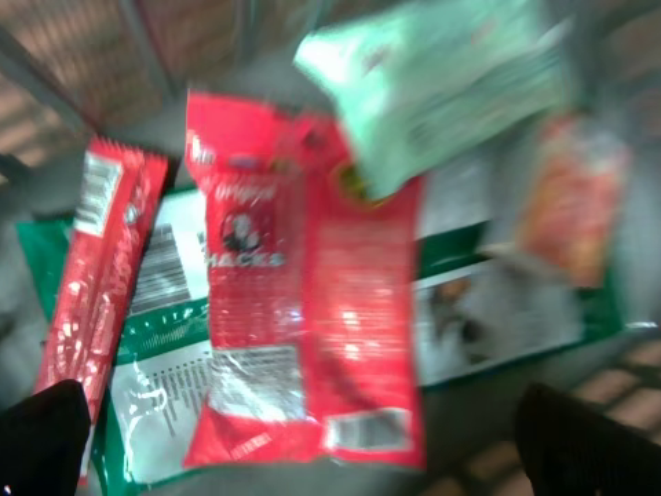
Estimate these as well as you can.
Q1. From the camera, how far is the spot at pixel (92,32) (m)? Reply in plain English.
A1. I'd say 0.122 metres.

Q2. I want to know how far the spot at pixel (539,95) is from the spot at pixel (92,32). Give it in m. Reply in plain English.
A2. It's about 0.193 metres.

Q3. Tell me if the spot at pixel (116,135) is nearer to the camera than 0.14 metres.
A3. no

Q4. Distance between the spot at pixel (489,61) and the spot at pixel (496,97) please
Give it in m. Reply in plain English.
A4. Around 0.018 metres, point to point.

